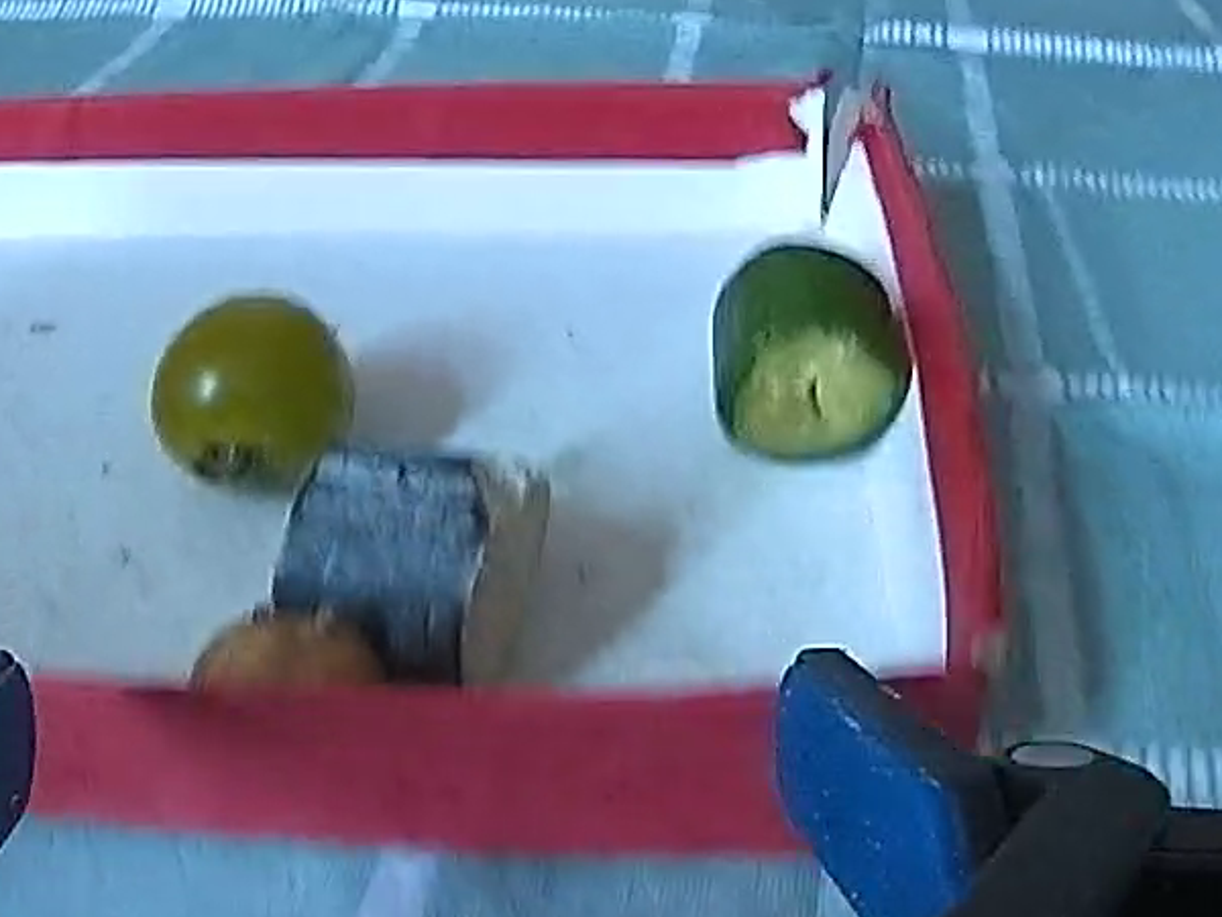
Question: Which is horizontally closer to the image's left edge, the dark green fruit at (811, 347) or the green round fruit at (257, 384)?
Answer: The green round fruit

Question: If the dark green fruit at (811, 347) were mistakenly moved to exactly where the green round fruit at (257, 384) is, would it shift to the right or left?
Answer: Left

